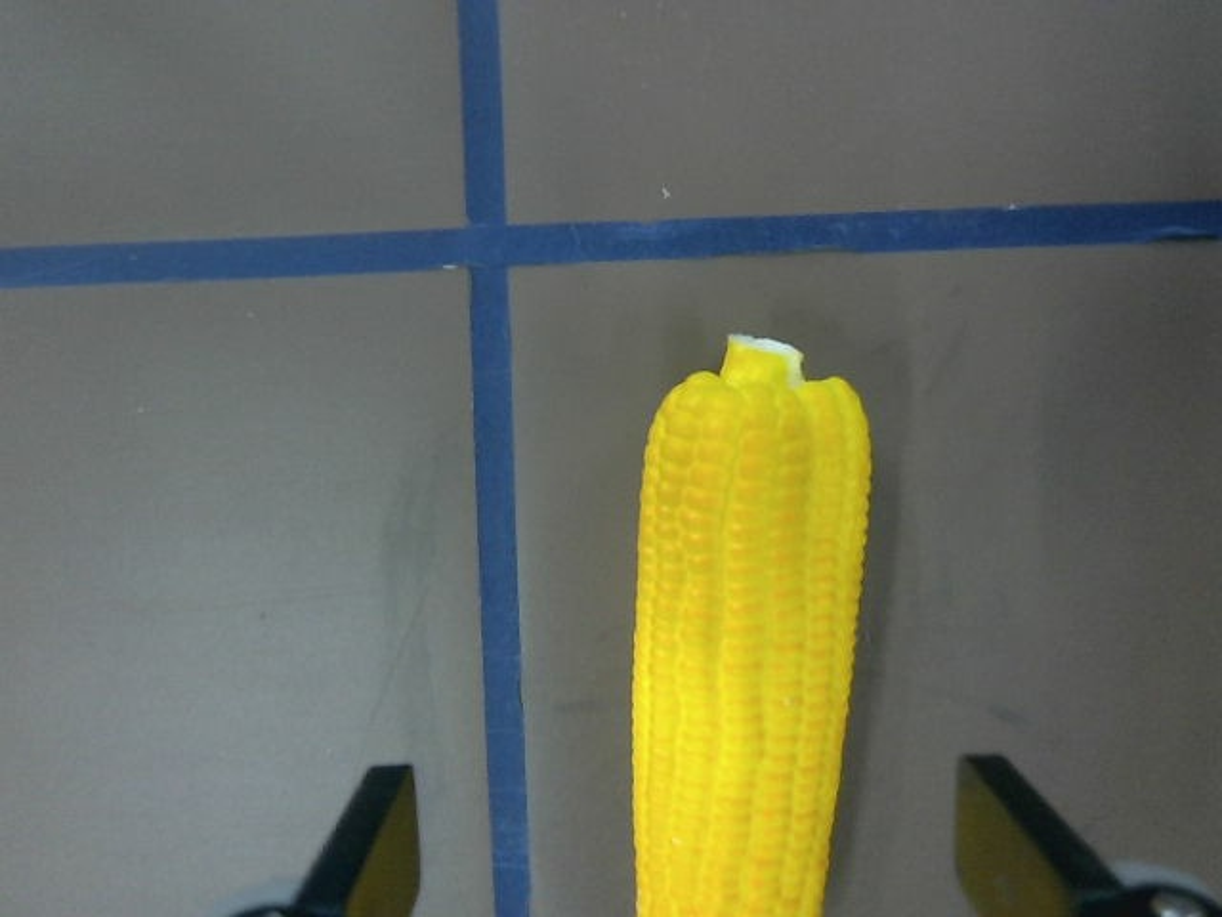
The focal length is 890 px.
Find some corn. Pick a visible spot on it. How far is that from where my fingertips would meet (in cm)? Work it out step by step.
Where the fingertips would meet: pixel (681, 781), depth ≈ 16.0 cm
Corn: pixel (757, 453), depth ≈ 17.8 cm
Forward = object depth - fingertip depth = 17.8 - 16.0 = 1.8 cm
Right of the fingertips ≈ 1.7 cm
Down from the fingertips ≈ -5.9 cm
Total distance = √(forward² + right² + down²) = √(1.8² + 1.7² + (-5.9)²) = 6.4 cm
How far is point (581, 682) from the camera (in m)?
0.228
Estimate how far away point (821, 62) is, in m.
0.212
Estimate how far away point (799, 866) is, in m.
0.188
